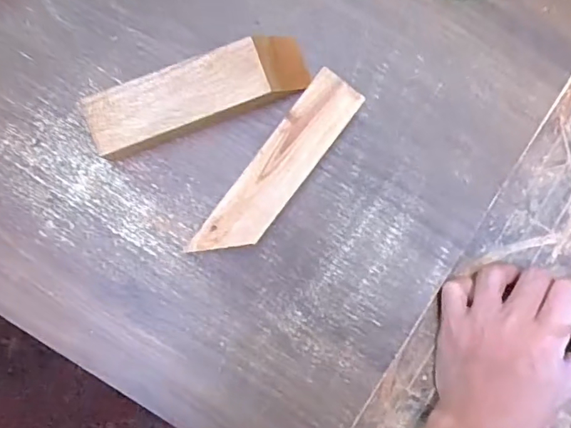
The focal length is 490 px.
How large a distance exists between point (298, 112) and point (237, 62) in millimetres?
54

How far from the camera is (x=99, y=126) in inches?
12.82

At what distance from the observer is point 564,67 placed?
15.36 inches

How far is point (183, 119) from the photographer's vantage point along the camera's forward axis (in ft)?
1.088

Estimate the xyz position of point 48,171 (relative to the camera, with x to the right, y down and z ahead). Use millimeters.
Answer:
(-178, -32, 360)

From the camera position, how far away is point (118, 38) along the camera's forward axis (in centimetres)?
36.3

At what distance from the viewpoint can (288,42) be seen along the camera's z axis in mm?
366

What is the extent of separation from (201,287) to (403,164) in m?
0.181

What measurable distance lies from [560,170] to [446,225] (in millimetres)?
109

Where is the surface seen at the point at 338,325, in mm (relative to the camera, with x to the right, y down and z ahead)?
(40, 85, 372)

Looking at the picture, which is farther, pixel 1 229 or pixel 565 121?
pixel 565 121

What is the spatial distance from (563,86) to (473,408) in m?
0.257

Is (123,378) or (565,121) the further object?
(565,121)

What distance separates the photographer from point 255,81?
330mm

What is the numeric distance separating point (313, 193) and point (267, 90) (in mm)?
86

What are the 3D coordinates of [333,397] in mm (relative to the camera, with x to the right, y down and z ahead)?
(36, 139, 371)

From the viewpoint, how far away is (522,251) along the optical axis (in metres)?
0.399

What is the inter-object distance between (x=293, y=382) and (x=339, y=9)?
0.287m

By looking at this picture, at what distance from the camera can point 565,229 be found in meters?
0.403

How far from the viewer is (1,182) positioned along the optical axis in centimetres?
35.7
